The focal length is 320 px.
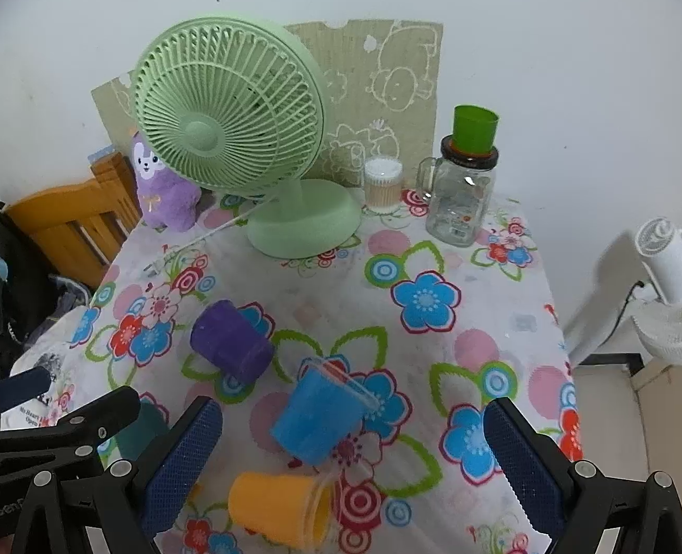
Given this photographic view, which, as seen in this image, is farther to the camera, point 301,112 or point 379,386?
point 379,386

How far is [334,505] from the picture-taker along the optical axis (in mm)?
239

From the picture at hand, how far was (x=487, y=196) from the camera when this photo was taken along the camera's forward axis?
364 mm

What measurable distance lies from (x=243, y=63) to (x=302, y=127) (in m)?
0.083

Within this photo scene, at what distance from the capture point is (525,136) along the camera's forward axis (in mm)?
421

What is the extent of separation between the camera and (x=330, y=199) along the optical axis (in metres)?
0.486

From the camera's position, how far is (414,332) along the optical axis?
35.2cm

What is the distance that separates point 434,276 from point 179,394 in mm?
347

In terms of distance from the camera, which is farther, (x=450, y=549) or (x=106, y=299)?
(x=106, y=299)

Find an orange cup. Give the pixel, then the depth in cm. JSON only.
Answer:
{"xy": [279, 507], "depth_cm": 19.0}

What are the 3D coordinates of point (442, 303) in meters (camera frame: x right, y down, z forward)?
(0.123, 0.031, 0.373)

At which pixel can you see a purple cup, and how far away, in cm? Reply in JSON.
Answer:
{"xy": [230, 341], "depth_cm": 30.0}

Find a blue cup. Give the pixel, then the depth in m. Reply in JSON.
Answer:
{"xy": [321, 416], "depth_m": 0.244}

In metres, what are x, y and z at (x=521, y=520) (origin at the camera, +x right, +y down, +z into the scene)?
(0.171, 0.226, 0.202)

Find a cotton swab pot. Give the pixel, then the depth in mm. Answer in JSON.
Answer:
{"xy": [383, 184], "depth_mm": 444}

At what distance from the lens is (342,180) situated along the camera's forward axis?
0.544m

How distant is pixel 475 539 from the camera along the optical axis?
0.200 meters

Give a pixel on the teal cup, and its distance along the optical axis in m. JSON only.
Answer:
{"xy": [144, 430], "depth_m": 0.246}

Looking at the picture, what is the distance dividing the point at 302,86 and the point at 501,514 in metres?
0.424

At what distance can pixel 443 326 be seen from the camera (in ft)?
1.157

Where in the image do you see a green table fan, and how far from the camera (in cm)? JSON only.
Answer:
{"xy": [230, 113], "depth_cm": 24.2}

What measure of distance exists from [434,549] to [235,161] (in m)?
0.409
